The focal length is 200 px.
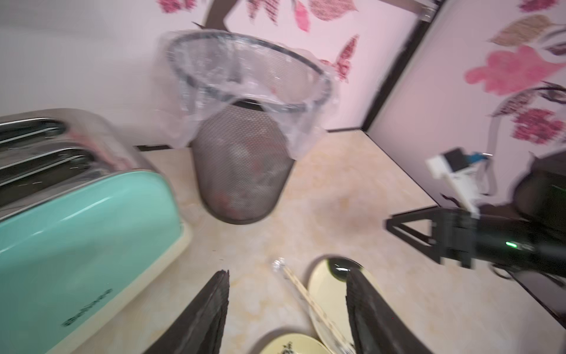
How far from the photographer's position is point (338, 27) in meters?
0.56

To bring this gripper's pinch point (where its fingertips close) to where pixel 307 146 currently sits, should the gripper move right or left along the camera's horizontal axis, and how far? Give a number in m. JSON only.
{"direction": "right", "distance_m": 0.032}

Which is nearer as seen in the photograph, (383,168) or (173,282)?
(173,282)

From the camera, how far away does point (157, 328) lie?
273 millimetres

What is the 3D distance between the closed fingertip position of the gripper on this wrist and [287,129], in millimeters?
169

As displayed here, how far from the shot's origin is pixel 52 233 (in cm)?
16.4

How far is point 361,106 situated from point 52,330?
0.94m

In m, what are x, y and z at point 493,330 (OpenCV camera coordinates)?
(0.414, 0.299, 0.392)

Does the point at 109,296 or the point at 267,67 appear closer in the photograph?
the point at 109,296

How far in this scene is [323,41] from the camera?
570mm

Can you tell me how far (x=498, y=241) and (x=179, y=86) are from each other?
0.41 meters

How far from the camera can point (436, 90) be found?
664 mm

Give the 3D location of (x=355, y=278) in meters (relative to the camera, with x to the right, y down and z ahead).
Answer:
(0.031, 0.044, 0.087)

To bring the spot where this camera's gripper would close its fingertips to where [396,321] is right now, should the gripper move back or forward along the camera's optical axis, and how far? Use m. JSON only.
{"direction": "back", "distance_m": 0.031}

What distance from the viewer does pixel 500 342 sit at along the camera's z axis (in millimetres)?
379

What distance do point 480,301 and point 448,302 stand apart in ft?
0.29

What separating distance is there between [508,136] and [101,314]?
93.2 centimetres

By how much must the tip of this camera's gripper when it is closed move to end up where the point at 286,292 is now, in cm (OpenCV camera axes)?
(0.2, 14.9, 24.9)

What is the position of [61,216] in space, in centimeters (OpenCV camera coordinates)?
(-18.7, 3.7, 16.5)

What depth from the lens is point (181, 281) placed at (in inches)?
12.45

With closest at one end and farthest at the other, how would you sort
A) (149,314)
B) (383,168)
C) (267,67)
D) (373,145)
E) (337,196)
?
(149,314) < (267,67) < (337,196) < (383,168) < (373,145)

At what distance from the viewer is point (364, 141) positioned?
0.77m

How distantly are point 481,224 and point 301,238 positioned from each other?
11.11 inches

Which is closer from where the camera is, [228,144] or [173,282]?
[228,144]

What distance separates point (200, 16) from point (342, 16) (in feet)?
1.25

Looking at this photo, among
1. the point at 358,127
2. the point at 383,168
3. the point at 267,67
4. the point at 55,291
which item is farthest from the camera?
the point at 358,127

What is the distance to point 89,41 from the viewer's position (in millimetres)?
348
